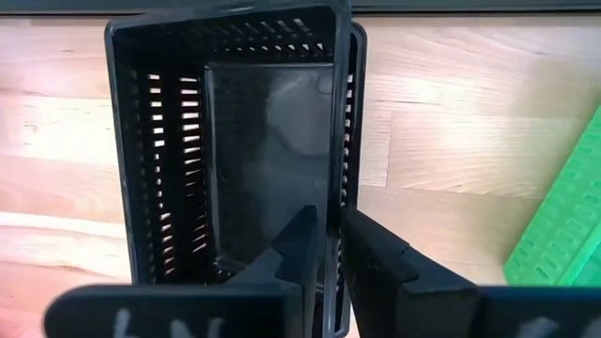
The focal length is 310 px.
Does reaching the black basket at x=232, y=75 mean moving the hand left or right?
left
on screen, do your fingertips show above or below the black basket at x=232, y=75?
below
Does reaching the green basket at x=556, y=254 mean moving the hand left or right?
right
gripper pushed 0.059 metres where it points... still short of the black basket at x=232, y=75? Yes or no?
yes
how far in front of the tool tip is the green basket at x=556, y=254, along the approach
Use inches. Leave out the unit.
1.1
